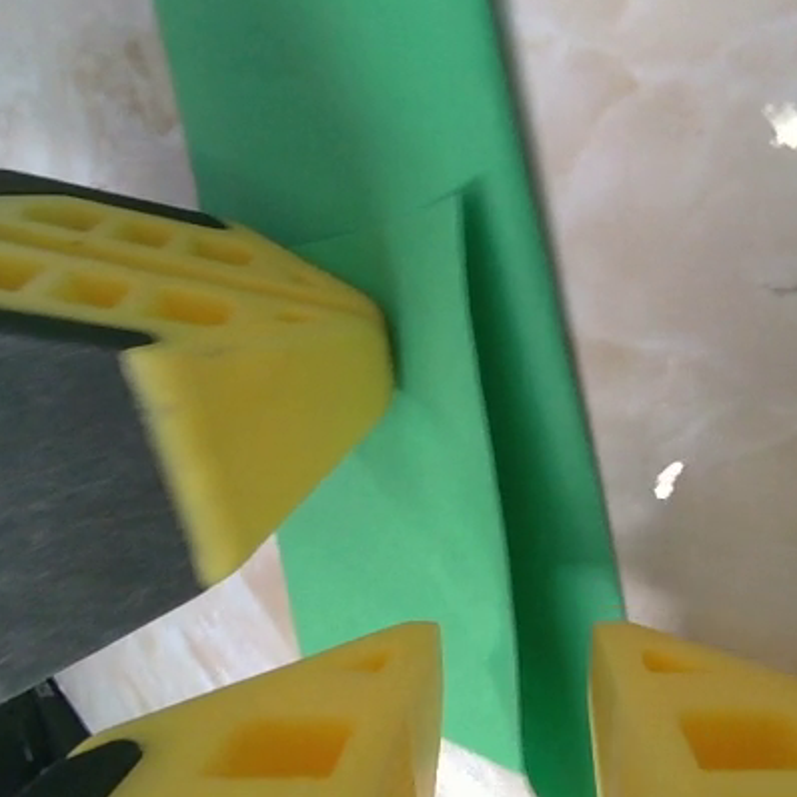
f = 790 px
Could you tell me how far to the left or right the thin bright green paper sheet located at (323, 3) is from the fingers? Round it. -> My estimate is 1 inch to the left.
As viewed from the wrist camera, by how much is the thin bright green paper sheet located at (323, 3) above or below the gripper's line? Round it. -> Should be 3 inches up.
